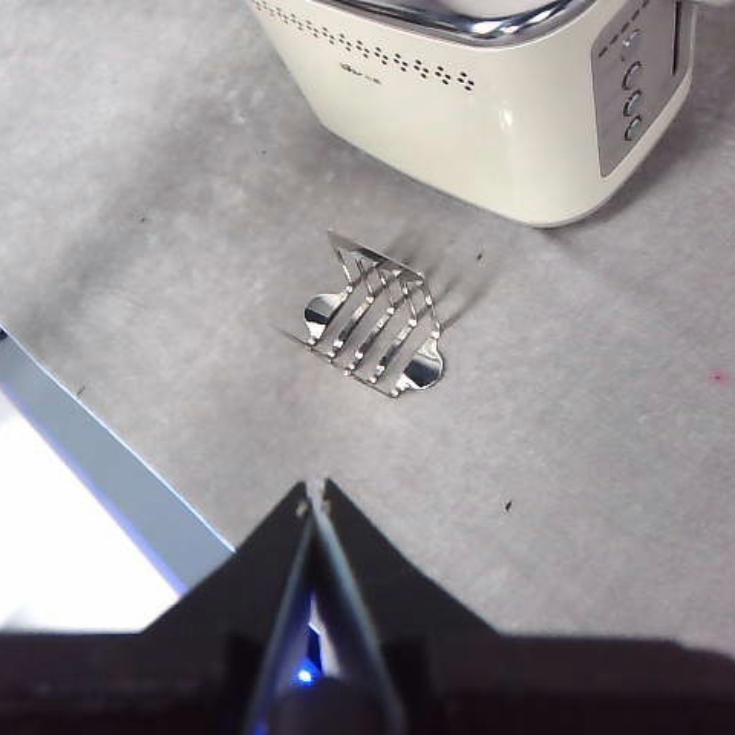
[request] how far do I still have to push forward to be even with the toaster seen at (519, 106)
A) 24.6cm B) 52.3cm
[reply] A) 24.6cm
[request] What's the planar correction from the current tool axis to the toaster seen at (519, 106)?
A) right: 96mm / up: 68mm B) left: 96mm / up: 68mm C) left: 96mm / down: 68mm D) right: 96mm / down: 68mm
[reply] A) right: 96mm / up: 68mm
